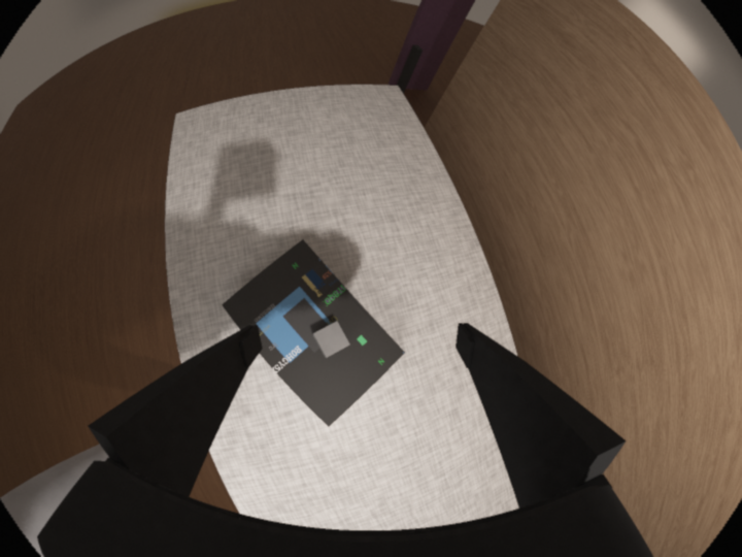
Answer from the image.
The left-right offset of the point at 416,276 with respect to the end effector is 82 mm right.
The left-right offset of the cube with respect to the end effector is 42 mm left.
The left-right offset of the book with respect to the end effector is 85 mm left.
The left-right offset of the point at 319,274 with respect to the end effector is 65 mm left.
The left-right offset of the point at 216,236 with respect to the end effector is 240 mm left.
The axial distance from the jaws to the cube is 161 mm.
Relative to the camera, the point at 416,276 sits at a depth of 438 mm.
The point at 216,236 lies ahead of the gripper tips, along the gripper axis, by 253 mm.
